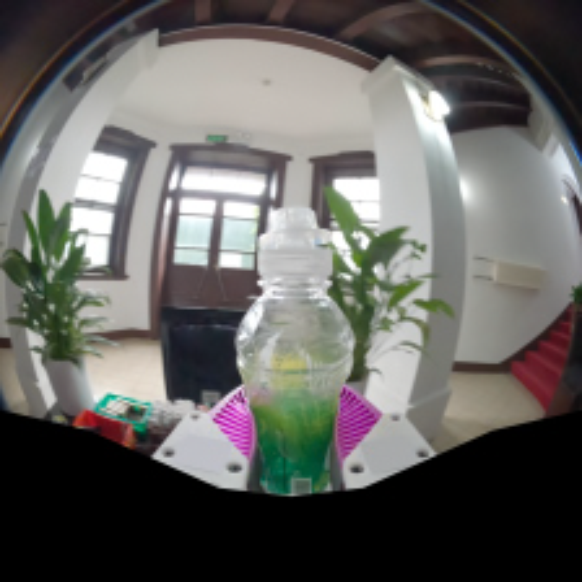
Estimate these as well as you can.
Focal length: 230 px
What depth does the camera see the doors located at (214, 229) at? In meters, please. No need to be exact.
3.4 meters.

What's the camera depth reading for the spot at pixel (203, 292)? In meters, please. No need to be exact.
3.4 meters.

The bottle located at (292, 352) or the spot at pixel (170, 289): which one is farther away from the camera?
The spot at pixel (170, 289).

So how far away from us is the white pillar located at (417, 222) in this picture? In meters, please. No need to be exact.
1.1 meters.

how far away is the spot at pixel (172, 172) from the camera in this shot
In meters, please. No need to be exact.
2.8 meters.

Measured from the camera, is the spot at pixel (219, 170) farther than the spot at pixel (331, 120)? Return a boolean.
True

